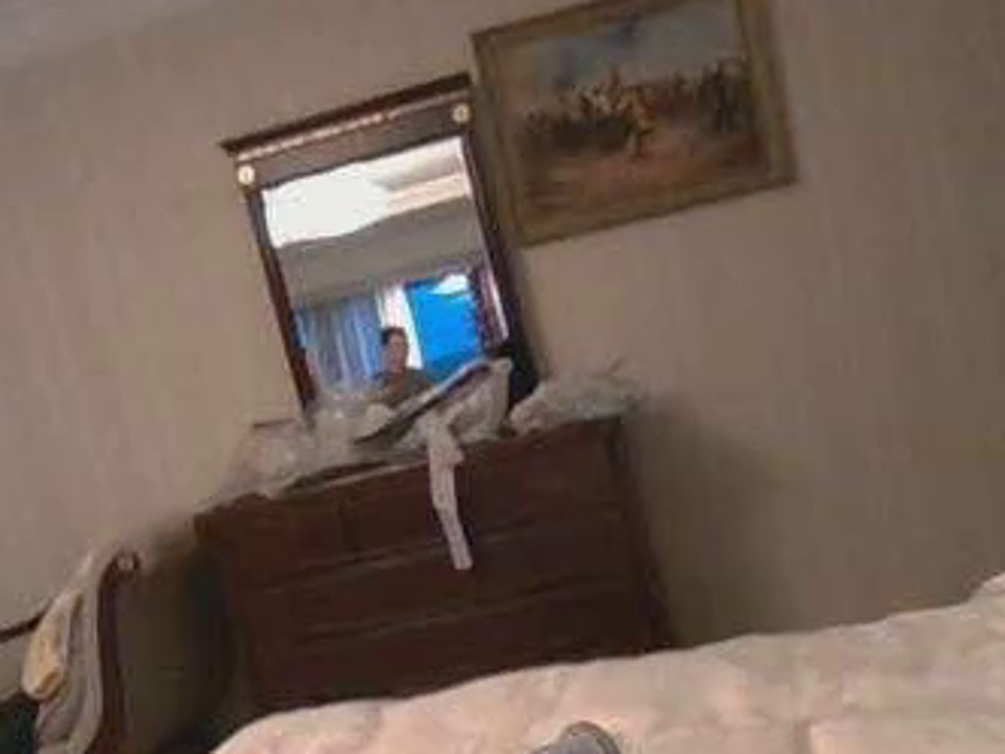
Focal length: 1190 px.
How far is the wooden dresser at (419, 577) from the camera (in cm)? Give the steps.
True size ≈ 113.3 cm
Opposite edges: (235, 618), (643, 529)
Size in the image = sqrt((643 - 235)^2 + (618 - 529)^2) = 418 px
Distance = focal length * true size / size in the image = 1190 * 113.3 / 418 = 322.6 cm
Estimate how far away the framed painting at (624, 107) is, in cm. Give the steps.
True size ≈ 83.0 cm
Opposite edges: (494, 140), (776, 69)
Size in the image = sqrt((776 - 494)^2 + (140 - 69)^2) = 291 px
Distance = focal length * true size / size in the image = 1190 * 83.0 / 291 = 339.4 cm
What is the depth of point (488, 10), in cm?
341.8
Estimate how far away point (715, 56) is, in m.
3.365
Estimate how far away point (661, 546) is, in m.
3.600
